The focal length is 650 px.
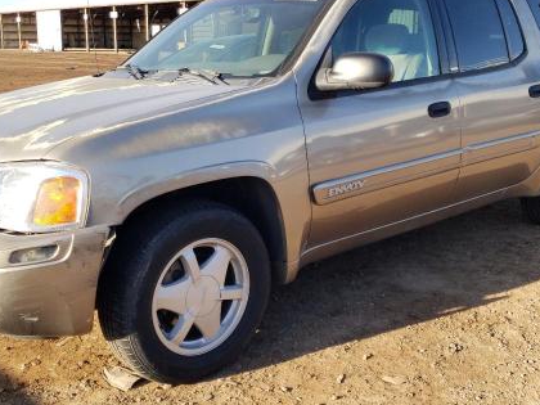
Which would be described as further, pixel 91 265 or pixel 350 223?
pixel 350 223

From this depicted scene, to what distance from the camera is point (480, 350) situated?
328cm

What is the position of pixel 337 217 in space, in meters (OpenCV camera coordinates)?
(0.35, 0.08, 3.38)

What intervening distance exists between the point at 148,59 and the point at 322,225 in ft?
5.49

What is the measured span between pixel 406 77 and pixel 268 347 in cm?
171

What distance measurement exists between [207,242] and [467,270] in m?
2.15

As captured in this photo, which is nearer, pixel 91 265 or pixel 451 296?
pixel 91 265

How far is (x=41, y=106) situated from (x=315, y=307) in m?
1.86

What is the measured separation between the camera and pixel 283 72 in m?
3.21

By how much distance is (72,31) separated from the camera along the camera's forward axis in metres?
63.3

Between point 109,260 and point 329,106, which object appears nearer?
point 109,260

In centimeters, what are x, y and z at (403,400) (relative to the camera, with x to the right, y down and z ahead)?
(58, 86, 286)

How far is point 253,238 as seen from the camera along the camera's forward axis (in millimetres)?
3021

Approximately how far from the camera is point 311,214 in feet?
10.6

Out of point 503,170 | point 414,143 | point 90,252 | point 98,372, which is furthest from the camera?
point 503,170

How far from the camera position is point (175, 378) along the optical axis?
292cm

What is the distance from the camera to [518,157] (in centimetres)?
442

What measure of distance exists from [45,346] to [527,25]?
3773mm

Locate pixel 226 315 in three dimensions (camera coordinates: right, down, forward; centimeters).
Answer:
(-20, 53, 308)

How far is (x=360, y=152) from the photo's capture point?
336 centimetres

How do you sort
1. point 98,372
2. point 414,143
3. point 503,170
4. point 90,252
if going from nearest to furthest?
point 90,252
point 98,372
point 414,143
point 503,170

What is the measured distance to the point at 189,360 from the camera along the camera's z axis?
2942 mm

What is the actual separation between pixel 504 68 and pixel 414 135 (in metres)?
1.09
